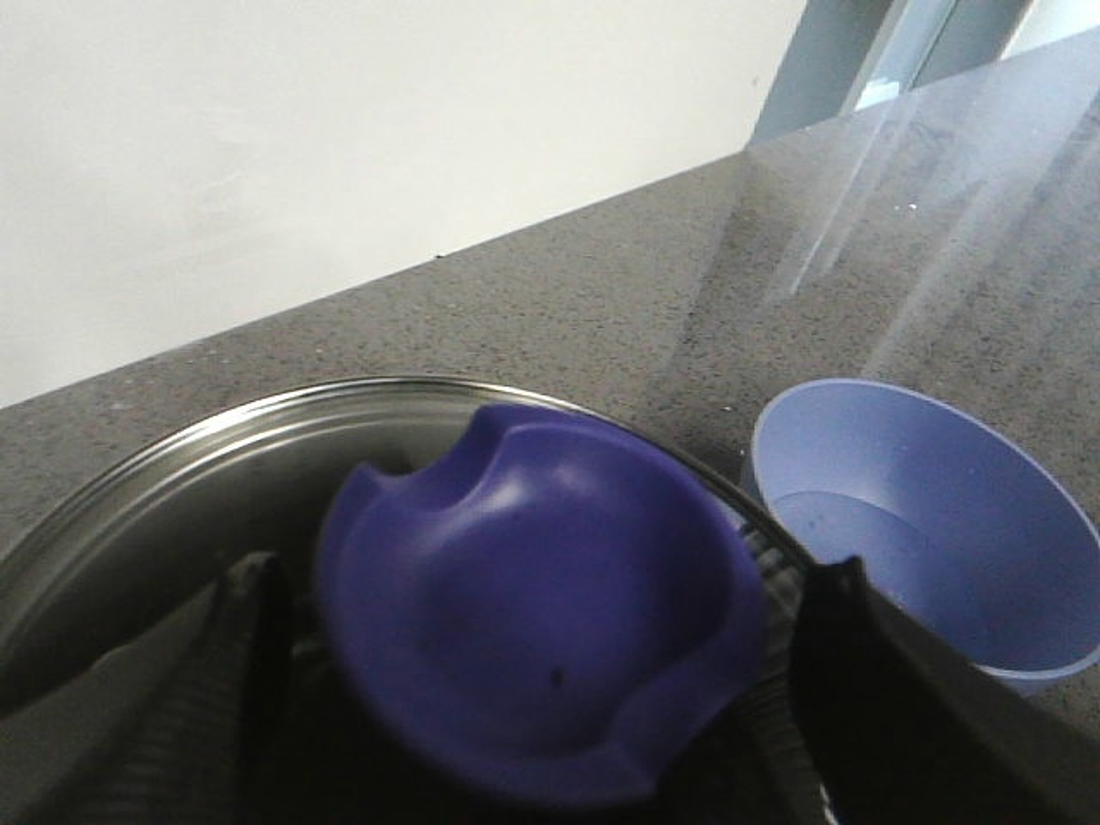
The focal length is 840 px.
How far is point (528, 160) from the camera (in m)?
0.517
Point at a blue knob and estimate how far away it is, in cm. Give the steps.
Position in the image: (542, 602)
Edge pixels: (403, 476), (689, 739)
Apparent size = sqrt((689 - 403)^2 + (739 - 476)^2) = 389 px
True size: about 5.4 cm
Distance from the camera = focal length * true size / apparent size = 840 * 5.4 / 389 = 11.7 cm
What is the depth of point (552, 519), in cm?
12.9
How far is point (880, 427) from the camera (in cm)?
39.8
